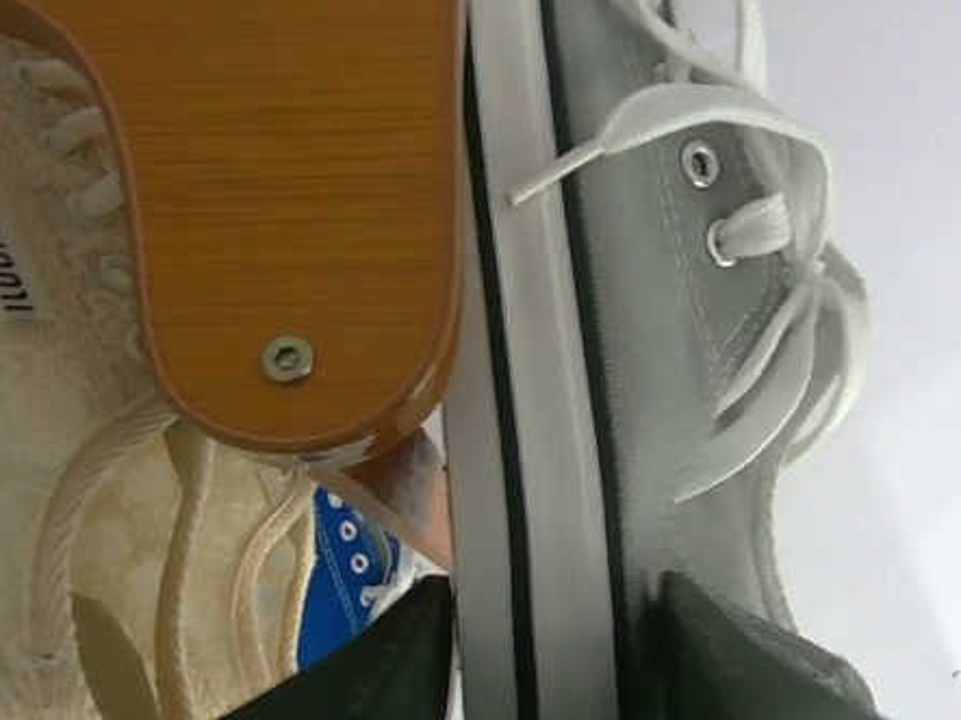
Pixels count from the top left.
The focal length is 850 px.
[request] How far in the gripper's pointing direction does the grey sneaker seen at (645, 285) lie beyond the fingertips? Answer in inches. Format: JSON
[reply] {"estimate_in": 1.2}
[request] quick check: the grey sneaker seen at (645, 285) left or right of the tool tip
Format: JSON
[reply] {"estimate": "right"}
